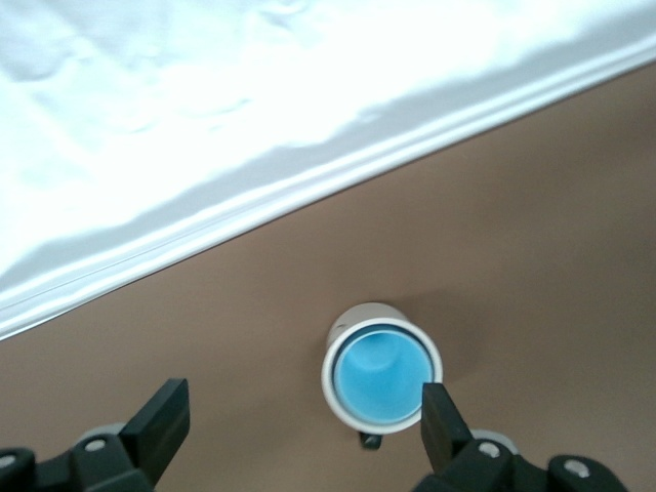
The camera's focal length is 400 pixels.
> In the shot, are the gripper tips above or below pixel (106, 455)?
In the shot, the gripper tips are above pixel (106, 455).
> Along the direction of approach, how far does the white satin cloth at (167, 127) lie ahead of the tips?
About 23.0 centimeters along the axis.
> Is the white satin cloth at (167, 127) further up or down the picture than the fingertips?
The white satin cloth at (167, 127) is further up in the picture.
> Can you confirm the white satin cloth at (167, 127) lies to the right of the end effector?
no
